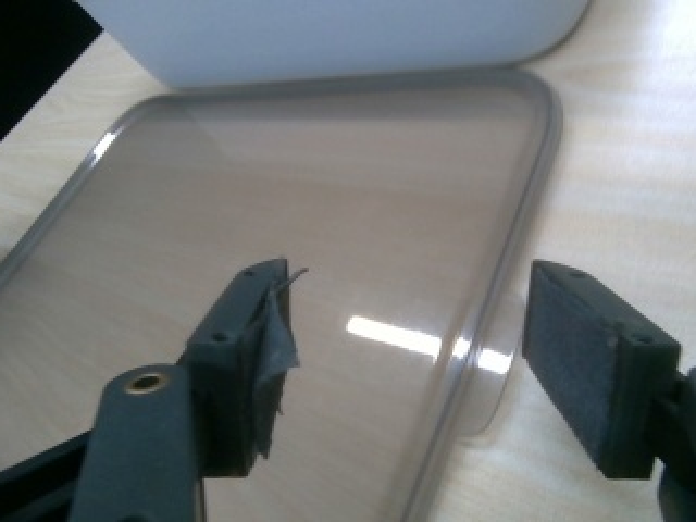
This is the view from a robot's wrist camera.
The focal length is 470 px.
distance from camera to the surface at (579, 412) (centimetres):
8.1
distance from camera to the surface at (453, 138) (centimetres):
19.4
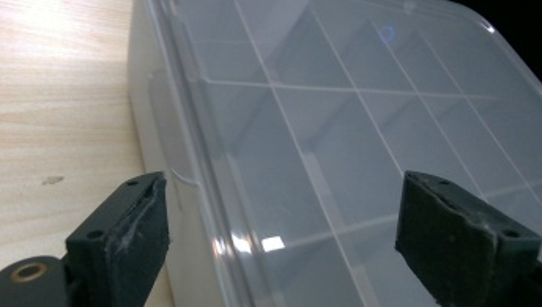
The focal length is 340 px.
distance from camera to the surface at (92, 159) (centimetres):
17.2
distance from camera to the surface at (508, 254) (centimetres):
6.5
